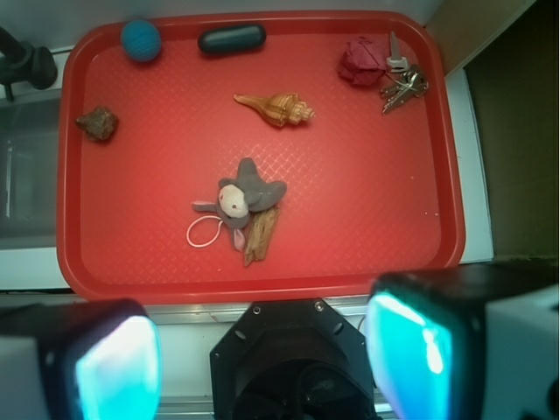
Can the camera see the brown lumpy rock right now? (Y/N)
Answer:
Y
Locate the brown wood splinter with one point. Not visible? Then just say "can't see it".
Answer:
(260, 235)
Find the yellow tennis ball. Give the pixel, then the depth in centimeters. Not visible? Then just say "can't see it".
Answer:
can't see it
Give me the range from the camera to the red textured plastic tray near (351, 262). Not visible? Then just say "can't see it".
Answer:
31.2 centimetres
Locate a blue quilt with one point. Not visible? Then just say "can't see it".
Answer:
can't see it
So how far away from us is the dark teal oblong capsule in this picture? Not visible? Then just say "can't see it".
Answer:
31.7 centimetres
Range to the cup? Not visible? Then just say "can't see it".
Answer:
can't see it
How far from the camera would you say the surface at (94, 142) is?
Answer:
32.0 centimetres
